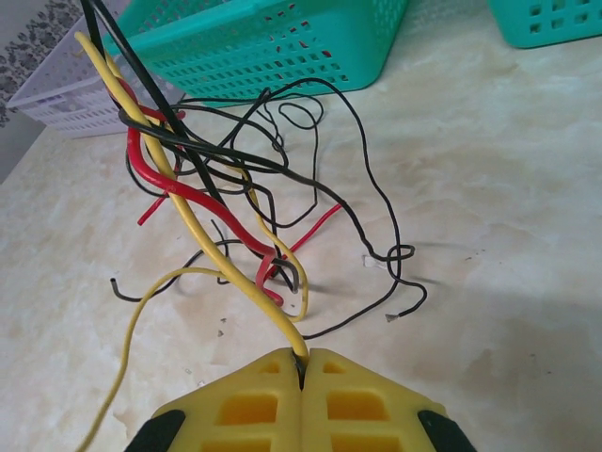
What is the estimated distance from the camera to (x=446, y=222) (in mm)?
201

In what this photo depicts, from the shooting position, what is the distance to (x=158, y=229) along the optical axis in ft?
1.062

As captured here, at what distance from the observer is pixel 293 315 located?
0.709 feet

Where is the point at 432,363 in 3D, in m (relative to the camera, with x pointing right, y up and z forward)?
(0.060, -0.061, 0.168)

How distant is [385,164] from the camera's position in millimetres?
241

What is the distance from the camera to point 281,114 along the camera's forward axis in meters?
0.321

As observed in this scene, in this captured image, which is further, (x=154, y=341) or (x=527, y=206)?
(x=154, y=341)

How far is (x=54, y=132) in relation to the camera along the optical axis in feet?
1.992

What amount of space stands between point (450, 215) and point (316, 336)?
99mm

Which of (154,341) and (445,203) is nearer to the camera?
(445,203)

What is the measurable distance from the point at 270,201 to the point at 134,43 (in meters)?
0.161

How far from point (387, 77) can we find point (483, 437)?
243mm

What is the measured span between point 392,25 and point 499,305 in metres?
0.225

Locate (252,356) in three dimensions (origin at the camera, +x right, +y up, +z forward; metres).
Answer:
(-0.028, -0.073, 0.215)

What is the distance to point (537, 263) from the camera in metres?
0.169

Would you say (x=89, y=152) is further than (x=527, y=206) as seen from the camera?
Yes

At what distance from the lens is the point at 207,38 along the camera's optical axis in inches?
10.33
